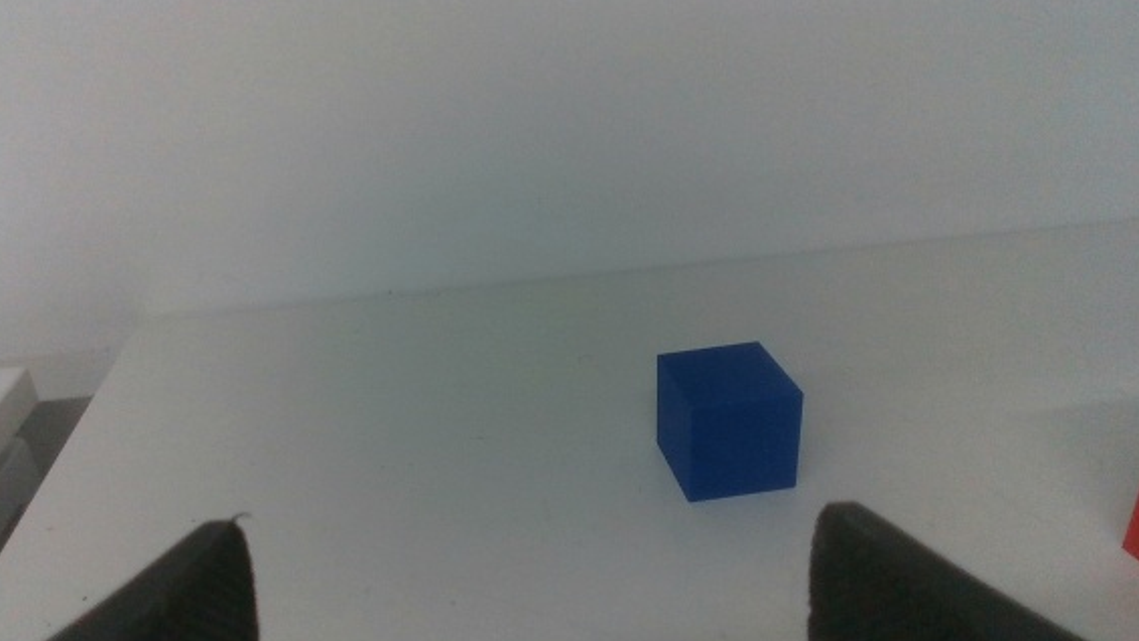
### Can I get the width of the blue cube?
68 millimetres

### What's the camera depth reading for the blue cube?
394 millimetres

